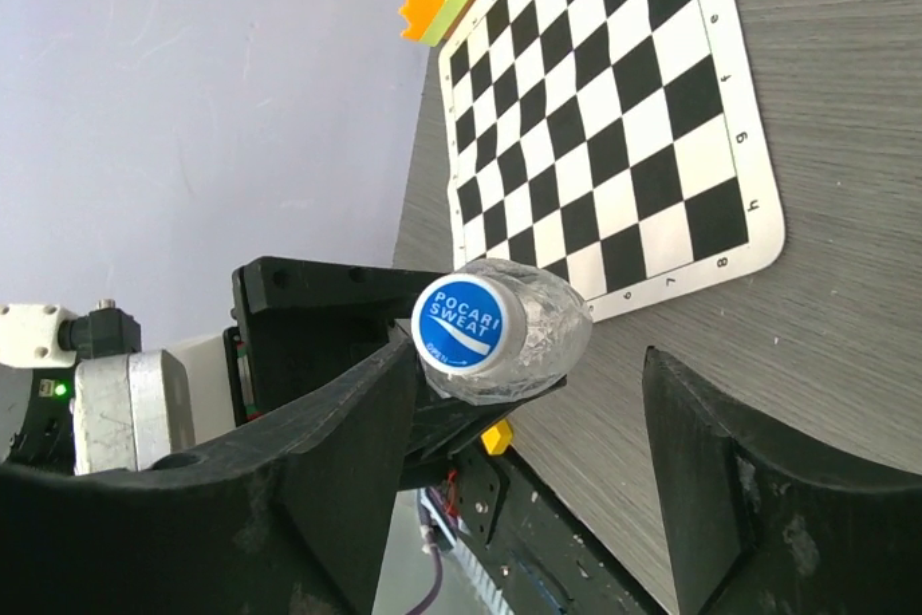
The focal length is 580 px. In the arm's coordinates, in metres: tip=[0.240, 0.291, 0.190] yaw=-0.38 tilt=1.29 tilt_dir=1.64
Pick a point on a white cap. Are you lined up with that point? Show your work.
White cap: at (469, 319)
Spot straight below the gripper: (868, 372)
Gap right in the picture ≈ -0.019 m
Gap up in the picture ≈ 0.012 m
Picture right, in the arm's axes = (cos(yaw), sin(yaw)) = (cos(-0.38), sin(-0.38)) = (0.929, -0.371)
Picture up, in the arm's axes = (-sin(yaw), cos(yaw)) = (0.371, 0.929)
Move = gap right · picture right + gap up · picture up = -0.019 · (0.929, -0.371) + 0.012 · (0.371, 0.929) = (-0.013, 0.018) m
Goal = tip + move = (0.240, 0.291) + (-0.013, 0.018) = (0.227, 0.309) m
Distance to move = √((-0.013)² + 0.018²) = 0.022 m
Lined up (within 0.02 m)? 0.022 ≥ 0.02, so no
